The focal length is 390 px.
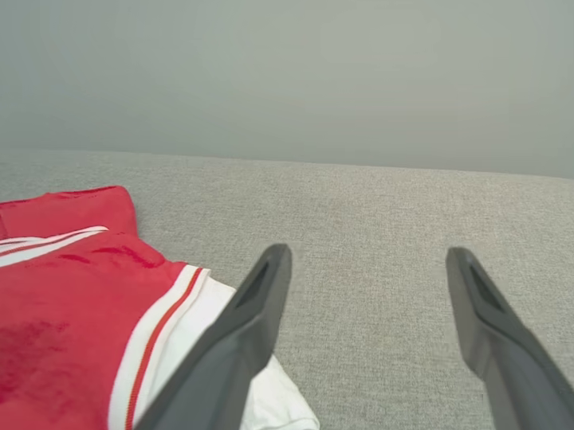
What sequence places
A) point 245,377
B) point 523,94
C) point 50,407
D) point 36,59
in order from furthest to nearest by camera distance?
point 36,59 → point 523,94 → point 50,407 → point 245,377

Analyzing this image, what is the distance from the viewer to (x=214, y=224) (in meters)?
0.335

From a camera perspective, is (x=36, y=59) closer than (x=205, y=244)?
No

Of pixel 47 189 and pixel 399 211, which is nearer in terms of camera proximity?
pixel 399 211

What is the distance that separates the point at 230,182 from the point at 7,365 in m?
0.233

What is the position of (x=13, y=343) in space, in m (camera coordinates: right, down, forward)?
(-0.130, 0.062, 0.207)

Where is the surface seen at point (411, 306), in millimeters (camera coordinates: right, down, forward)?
(82, 60, 247)

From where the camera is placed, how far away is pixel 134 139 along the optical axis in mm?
725

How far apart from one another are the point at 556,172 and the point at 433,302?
46.0cm

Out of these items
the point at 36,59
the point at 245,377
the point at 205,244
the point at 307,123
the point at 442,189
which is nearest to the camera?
the point at 245,377

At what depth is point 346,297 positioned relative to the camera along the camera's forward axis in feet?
0.846

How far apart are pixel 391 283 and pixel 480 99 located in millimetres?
390

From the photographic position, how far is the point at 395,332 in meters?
0.232

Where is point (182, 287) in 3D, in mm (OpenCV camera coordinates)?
(-63, 45, 253)

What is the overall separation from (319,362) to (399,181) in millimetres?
232

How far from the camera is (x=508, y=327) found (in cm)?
7.3

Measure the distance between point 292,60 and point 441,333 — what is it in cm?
45.4

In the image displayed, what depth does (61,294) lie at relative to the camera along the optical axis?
0.223m

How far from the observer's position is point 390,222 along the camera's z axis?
32.4 cm

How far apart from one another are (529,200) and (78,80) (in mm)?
688

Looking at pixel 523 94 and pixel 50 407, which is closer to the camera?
pixel 50 407

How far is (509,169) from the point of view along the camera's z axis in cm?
56.9

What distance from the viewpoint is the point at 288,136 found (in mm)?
640
